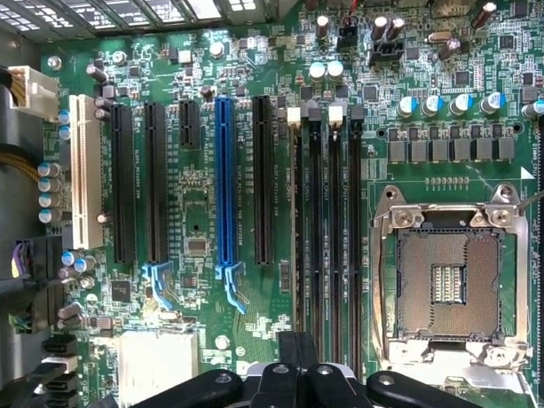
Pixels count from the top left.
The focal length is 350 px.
**Report the point-to-point distance between the point at (173, 156) and the white latches at (294, 115).**
approximately 75mm

**Now find how far the point at (303, 107) is from the CPU socket at (450, 282).**
approximately 120mm

**In the actual world, the point at (124, 188) is how far from the point at (539, 167)?**
approximately 221mm

**Compute the depth of the point at (303, 107) in camera coordinates.**
approximately 187mm

